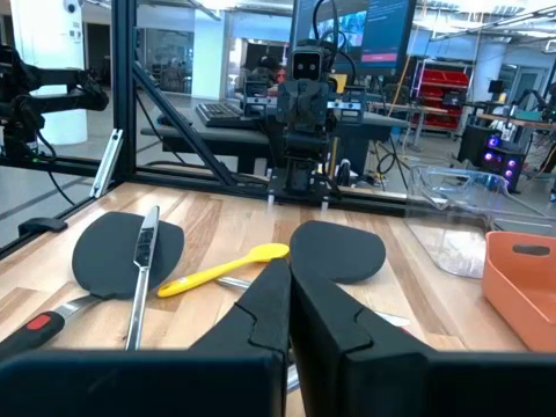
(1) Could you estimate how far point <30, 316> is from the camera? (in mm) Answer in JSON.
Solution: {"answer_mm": 347}
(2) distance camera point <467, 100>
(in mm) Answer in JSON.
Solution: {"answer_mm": 4974}
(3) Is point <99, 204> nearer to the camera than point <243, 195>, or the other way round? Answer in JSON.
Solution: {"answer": "point <99, 204>"}
